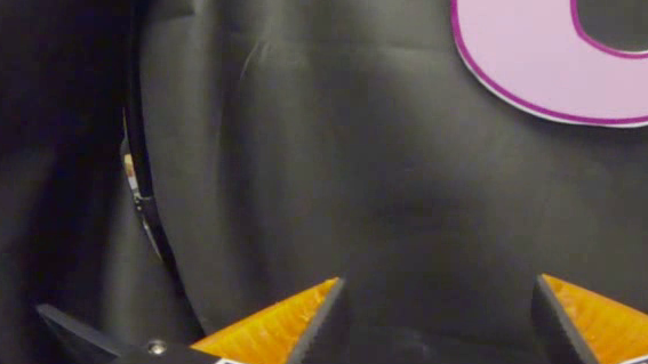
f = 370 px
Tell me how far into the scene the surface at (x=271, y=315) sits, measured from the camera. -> 0.125 metres from the camera.
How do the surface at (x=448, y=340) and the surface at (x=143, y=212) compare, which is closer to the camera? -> The surface at (x=143, y=212) is closest.
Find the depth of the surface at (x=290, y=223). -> It's roughly 0.366 metres from the lens.
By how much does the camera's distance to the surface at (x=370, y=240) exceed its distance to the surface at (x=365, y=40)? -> 0.070 metres.
